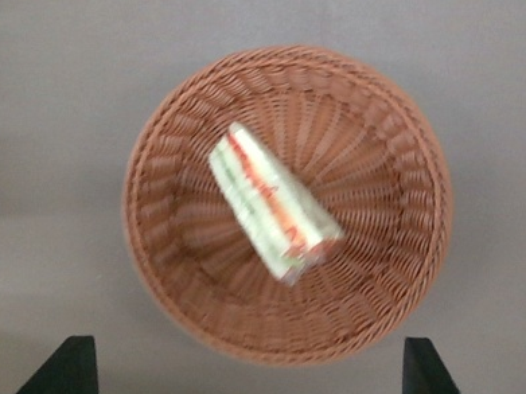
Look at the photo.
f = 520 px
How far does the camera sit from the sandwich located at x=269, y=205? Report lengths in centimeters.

approximately 41.7 centimeters

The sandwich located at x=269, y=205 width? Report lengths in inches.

approximately 2.3 inches

